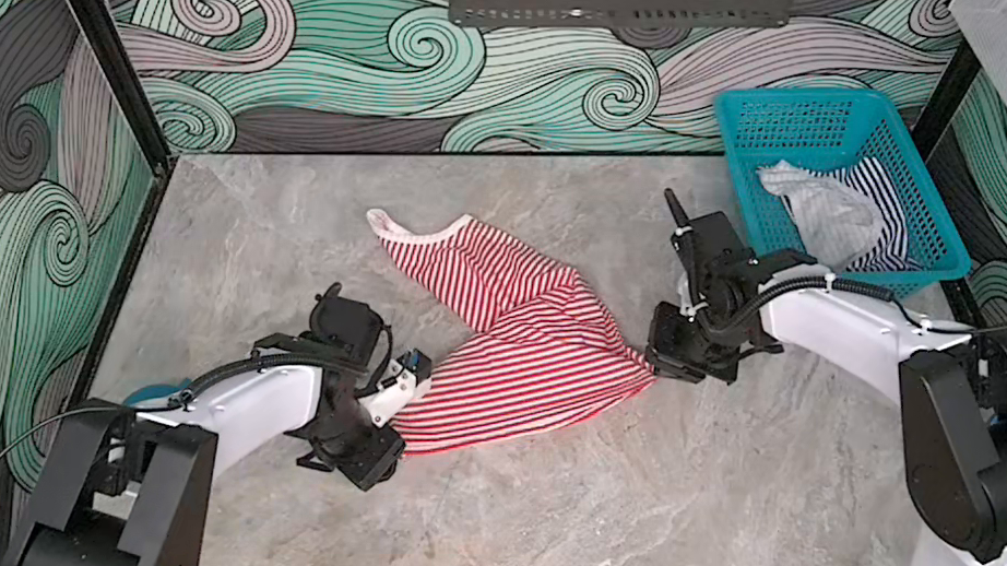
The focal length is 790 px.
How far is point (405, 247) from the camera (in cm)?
110.1
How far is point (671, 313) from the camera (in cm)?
87.7
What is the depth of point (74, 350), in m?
1.045
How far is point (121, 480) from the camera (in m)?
0.508
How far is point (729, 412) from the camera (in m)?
0.959
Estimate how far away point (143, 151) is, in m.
1.227
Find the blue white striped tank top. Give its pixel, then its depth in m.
(891, 254), 1.046 m
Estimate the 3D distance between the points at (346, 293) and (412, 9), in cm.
39.6
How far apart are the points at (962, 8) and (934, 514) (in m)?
0.722
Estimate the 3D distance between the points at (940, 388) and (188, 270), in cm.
93.1
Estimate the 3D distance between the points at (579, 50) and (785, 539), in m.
0.679
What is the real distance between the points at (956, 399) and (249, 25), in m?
0.954
